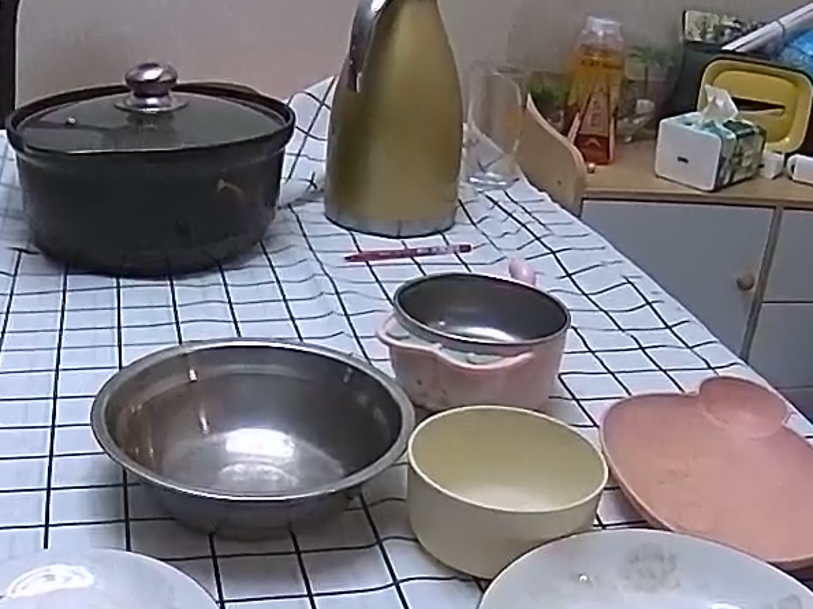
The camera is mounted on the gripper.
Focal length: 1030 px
> To lose sight of the steel bowl seen at (249, 437) as quickly as possible by panning, which way should the camera go, right or left?
[A] right
[B] left
A
> If the steel bowl seen at (249, 437) swapped spots with whatever lies at the centre of the frame, would the steel bowl seen at (249, 437) head left or right?
[A] right
[B] left
A
